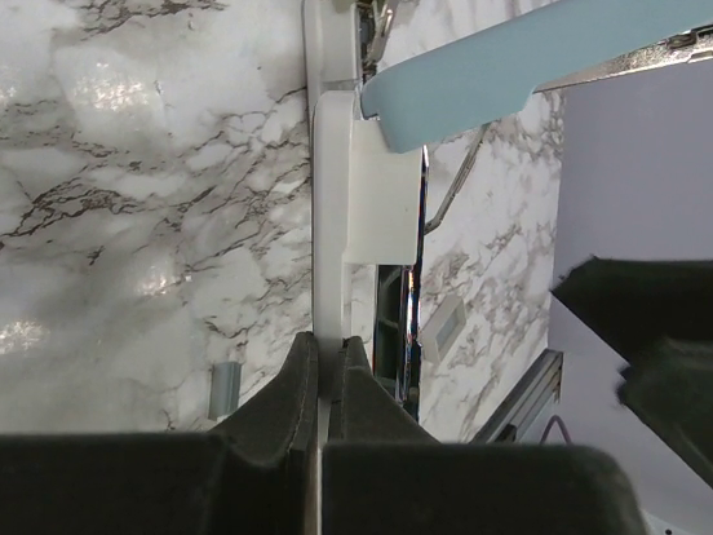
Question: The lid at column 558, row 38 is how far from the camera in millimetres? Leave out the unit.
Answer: 116

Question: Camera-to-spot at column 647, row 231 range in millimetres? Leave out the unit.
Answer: 670

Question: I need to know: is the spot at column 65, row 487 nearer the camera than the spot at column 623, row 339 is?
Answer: yes

